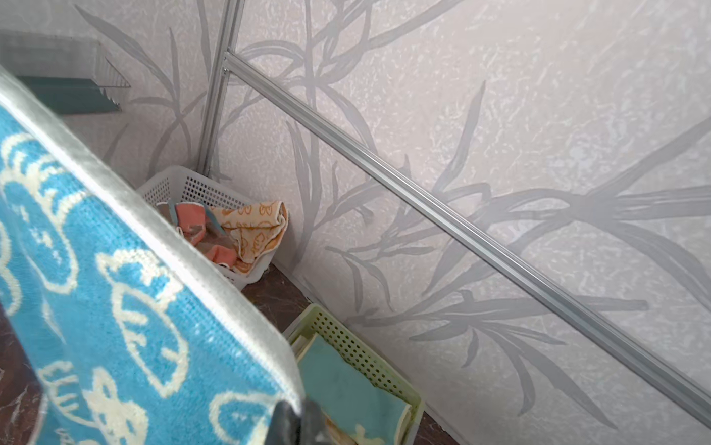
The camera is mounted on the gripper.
Query: Depth estimate for the surface at x=560, y=283, please. Tell me briefly.
Result: 65.7 centimeters or so.
Query: How far does the camera sit from the surface at x=626, y=428? Answer in a sentence.
Result: It's about 67.9 centimeters away.
Query: Seen from the camera, which is farther off, the surface at x=372, y=283 or the surface at x=426, y=215? Answer in a sentence.
Result: The surface at x=372, y=283 is further.
Query: distance camera the surface at x=388, y=425
Tell me briefly.
Result: Depth: 69.0 centimeters.
Query: Let me know the depth of the surface at x=337, y=308. Tell me briefly.
Result: Close to 91.0 centimeters.
Query: If I'm looking through this camera, how far away is the surface at x=29, y=245? Tell me briefly.
Result: Around 11.9 centimeters.
